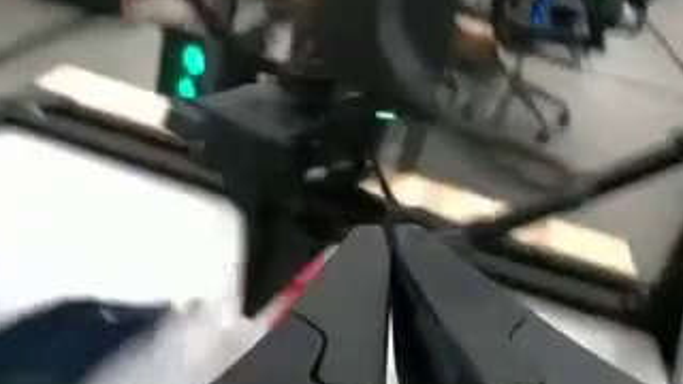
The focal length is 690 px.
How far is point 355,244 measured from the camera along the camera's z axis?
3.81 inches

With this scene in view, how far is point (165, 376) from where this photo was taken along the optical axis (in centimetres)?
51.5

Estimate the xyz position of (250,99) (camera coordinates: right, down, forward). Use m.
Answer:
(-0.044, -0.045, 0.333)

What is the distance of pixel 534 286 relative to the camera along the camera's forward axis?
71.5 cm

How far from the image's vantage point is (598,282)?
0.751 metres

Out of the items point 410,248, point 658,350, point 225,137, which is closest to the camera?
point 410,248

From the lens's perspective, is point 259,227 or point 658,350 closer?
point 259,227

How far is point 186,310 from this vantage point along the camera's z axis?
1.900 feet

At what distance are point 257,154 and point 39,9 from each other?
3.598 meters

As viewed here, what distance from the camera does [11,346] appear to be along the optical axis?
0.482 meters

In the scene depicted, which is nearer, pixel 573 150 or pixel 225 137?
pixel 225 137

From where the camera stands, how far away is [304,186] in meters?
0.327

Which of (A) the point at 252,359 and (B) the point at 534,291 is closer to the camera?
(A) the point at 252,359

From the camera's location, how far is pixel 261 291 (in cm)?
38.9

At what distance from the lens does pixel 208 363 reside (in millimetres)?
537

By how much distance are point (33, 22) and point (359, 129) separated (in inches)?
132.98

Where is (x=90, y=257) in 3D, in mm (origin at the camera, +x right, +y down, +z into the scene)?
(-221, 57, 609)

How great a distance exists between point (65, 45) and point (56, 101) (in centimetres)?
256.4

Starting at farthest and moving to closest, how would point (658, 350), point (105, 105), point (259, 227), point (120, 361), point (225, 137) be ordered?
point (105, 105) → point (658, 350) → point (120, 361) → point (259, 227) → point (225, 137)

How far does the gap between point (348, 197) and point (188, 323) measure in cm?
26.7

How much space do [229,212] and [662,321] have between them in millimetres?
445

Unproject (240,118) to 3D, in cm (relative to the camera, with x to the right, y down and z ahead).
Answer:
(-4.6, -3.4, 31.3)

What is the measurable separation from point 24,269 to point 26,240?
4.1 centimetres
